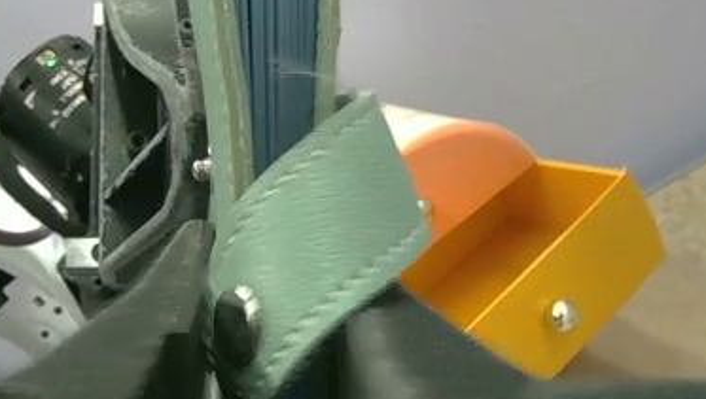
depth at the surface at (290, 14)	11 cm
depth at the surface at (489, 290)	65 cm
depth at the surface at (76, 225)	33 cm
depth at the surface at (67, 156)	31 cm
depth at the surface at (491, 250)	68 cm
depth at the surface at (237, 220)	11 cm
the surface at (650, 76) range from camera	87 cm
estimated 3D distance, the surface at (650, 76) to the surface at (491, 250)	32 cm
